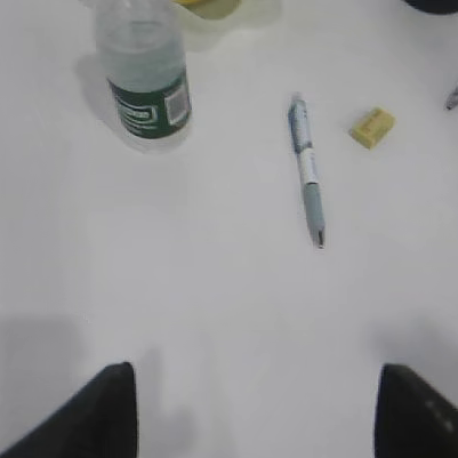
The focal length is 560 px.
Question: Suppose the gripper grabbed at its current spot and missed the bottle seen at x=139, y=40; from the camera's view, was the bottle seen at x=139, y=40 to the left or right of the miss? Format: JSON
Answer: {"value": "left"}

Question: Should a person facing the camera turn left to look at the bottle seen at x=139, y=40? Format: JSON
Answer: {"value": "no"}

